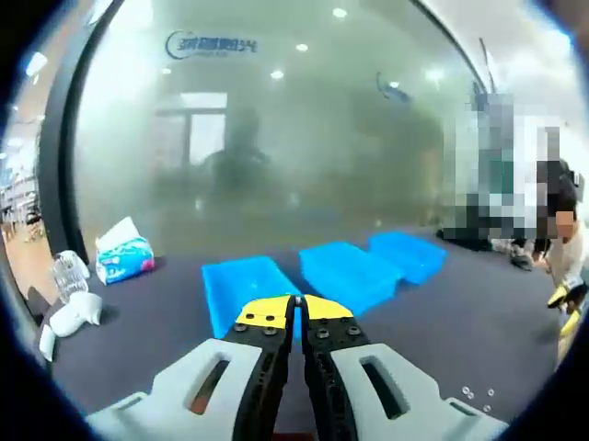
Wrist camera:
The spot at column 334, row 326 and the spot at column 199, row 209 differ in depth, and the closer of them is the spot at column 334, row 326.
The spot at column 309, row 169 sits 49.1 cm from the camera.
Given the spot at column 244, row 214 and the spot at column 271, row 319, the farther one from the lens is the spot at column 244, row 214.
Between the spot at column 466, row 242 and the spot at column 400, row 297, the one more in the foreground is the spot at column 400, row 297.
